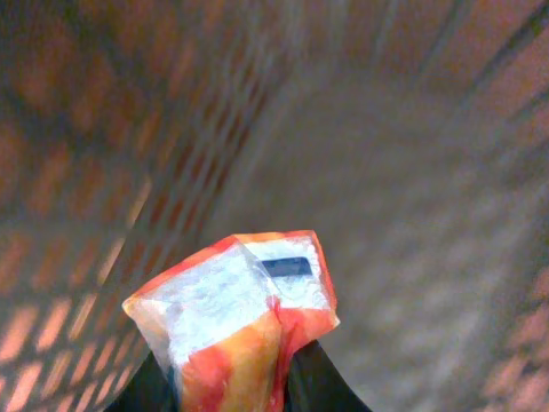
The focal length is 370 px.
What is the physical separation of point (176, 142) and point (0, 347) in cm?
12.7

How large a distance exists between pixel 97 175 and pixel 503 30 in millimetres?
217

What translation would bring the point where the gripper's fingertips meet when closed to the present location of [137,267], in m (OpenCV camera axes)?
(-0.075, 0.004, 0.129)

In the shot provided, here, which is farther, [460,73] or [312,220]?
[312,220]

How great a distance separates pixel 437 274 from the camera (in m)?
0.290

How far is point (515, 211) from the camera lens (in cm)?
28.4

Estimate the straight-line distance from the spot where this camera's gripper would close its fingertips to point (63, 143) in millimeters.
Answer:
98

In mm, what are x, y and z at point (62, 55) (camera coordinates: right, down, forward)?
(-71, -50, 117)

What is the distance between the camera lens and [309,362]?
0.073m

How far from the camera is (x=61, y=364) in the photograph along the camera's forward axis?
0.638 feet

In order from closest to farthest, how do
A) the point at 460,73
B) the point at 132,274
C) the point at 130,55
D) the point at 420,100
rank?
the point at 130,55 → the point at 132,274 → the point at 460,73 → the point at 420,100

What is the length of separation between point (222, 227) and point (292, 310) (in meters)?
0.229

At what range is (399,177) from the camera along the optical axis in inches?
11.65

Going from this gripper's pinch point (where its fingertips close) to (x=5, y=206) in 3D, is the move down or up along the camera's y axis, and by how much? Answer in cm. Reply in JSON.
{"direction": "up", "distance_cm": 3.4}

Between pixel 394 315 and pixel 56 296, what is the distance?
0.767 ft

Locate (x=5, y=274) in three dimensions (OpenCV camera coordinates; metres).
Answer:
(-0.104, 0.026, 0.133)

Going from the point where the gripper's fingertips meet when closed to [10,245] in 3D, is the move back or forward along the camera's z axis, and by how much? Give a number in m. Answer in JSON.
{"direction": "forward", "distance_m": 0.035}

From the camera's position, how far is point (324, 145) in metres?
0.302

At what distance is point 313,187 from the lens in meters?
0.302

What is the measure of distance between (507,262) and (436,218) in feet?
0.190

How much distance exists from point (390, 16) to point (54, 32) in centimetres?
18.4

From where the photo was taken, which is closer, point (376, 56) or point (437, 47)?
point (437, 47)

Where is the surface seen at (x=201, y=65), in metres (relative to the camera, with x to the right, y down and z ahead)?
(-0.038, -0.074, 0.192)

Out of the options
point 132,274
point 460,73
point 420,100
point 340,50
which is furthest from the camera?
point 420,100

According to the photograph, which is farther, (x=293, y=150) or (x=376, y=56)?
(x=293, y=150)

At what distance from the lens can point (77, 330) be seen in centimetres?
19.5

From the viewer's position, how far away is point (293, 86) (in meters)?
0.294
